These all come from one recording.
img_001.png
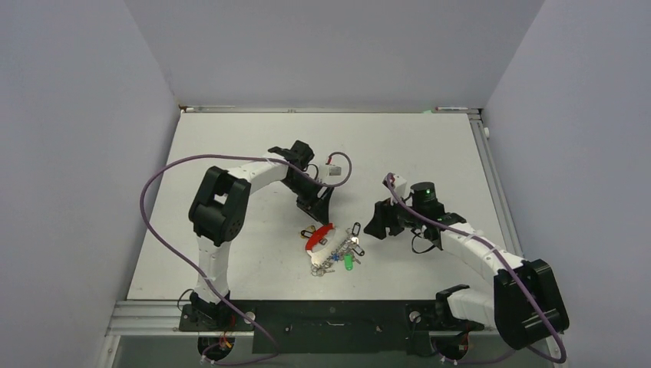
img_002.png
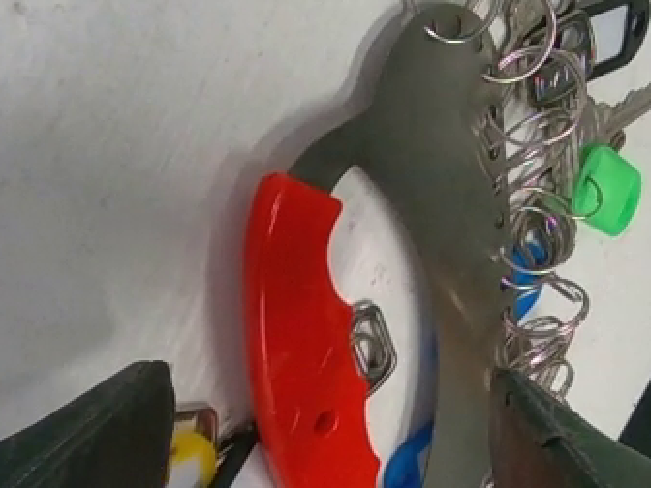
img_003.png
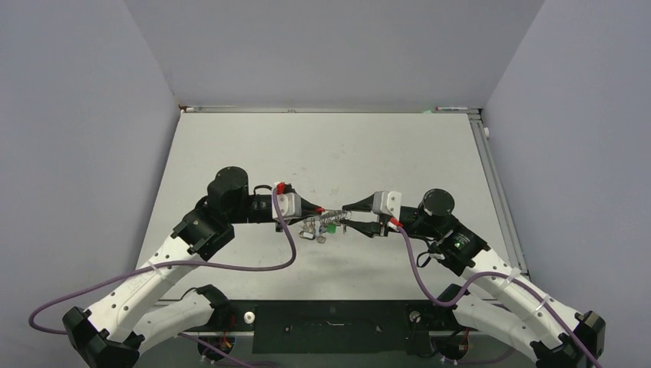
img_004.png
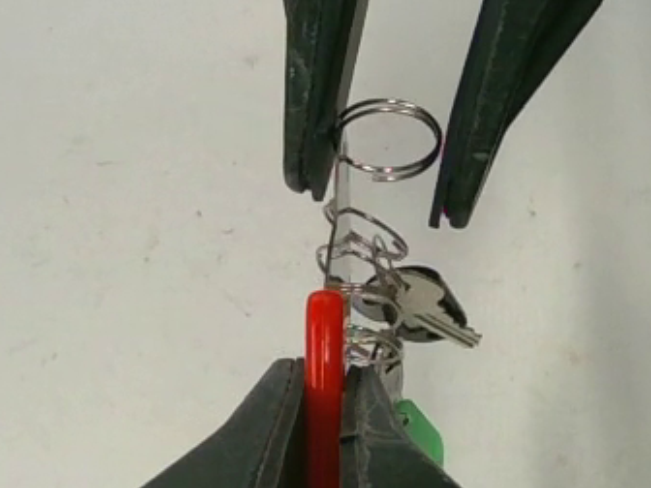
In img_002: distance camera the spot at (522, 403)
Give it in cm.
12 centimeters

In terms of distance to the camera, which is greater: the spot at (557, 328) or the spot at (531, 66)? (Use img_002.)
the spot at (557, 328)

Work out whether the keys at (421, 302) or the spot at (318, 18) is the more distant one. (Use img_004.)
the keys at (421, 302)

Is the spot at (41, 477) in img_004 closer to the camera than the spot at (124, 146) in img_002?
no

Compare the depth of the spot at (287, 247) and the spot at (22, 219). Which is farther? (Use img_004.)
the spot at (22, 219)

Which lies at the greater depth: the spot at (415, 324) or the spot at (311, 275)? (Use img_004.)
the spot at (311, 275)

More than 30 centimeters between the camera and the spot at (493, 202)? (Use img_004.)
yes

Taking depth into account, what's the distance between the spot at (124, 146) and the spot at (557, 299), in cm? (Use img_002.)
16 centimeters

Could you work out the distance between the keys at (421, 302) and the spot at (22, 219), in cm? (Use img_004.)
47 centimeters

